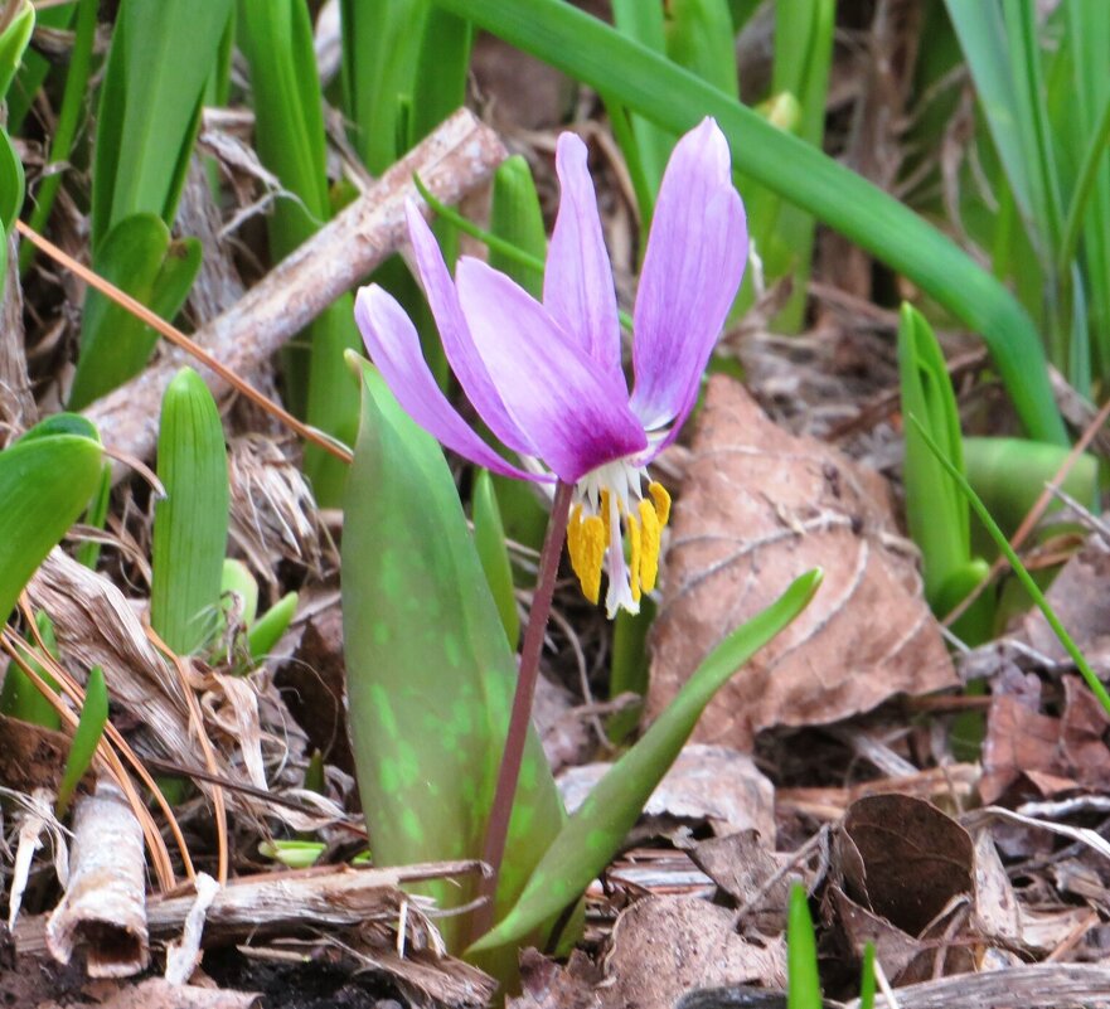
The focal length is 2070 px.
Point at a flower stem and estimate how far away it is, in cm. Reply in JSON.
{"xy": [522, 708], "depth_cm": 33.0}
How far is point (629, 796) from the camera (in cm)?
32.9
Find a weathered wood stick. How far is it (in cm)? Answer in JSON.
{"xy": [280, 902], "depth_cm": 33.5}
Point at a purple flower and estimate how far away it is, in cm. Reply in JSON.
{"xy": [578, 353], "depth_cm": 29.4}
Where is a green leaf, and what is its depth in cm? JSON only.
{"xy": [427, 668], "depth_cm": 34.7}
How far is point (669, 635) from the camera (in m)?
0.481
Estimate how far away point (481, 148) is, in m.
0.463
